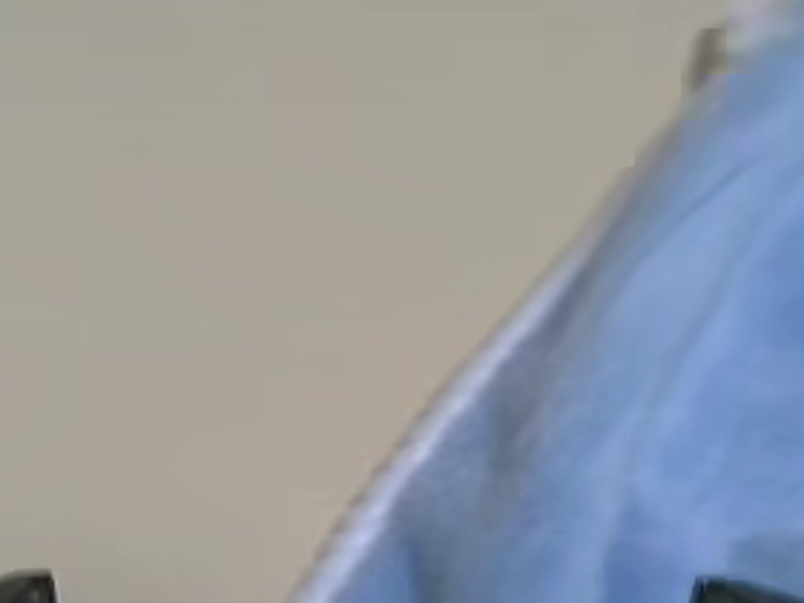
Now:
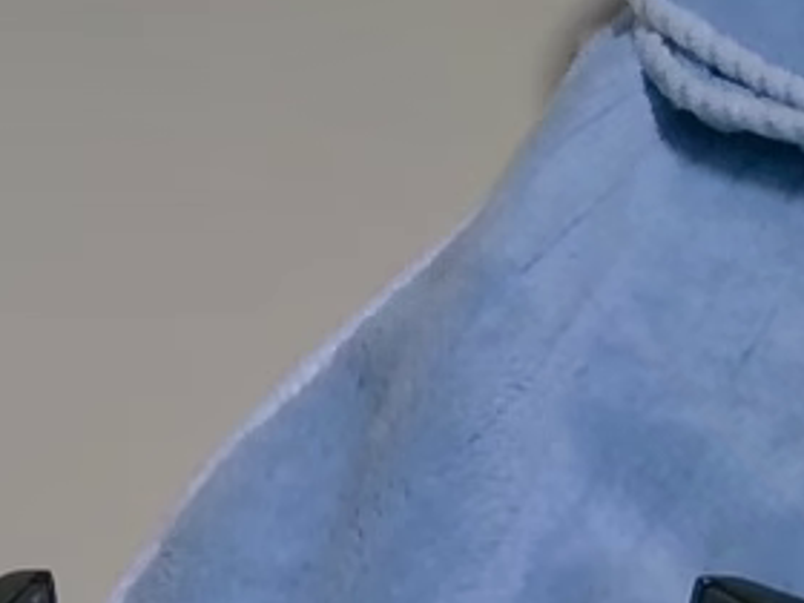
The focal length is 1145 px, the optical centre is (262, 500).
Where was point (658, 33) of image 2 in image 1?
moved
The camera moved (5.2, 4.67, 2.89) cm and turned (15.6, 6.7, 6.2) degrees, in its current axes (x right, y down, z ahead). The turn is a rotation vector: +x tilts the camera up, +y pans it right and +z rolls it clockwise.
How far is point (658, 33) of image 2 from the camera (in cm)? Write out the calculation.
Same point in image 1: it moved, so can't triangulate
Depth by eye ~ 22.4 cm
